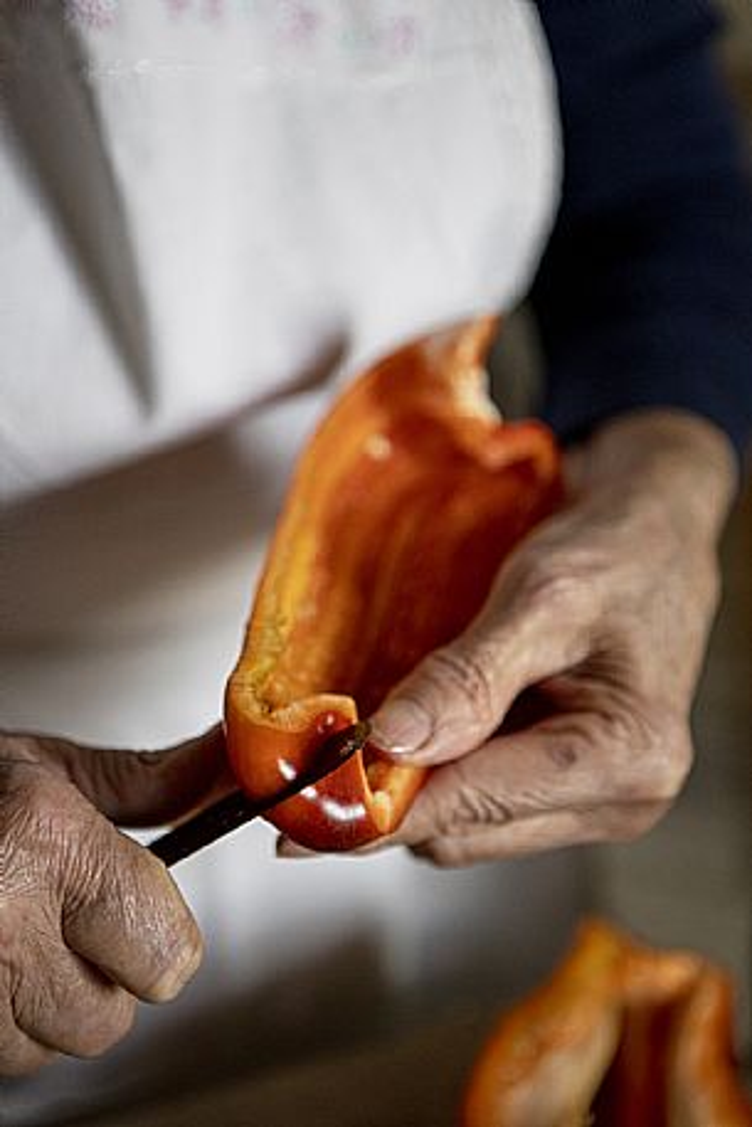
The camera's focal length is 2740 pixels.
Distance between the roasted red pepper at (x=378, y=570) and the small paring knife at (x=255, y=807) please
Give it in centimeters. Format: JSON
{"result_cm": 12.5}

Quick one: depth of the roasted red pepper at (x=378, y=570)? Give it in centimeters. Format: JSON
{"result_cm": 72.0}

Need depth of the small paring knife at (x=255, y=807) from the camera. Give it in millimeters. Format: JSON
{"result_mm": 609}

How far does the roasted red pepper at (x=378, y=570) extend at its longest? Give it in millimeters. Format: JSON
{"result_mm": 144}

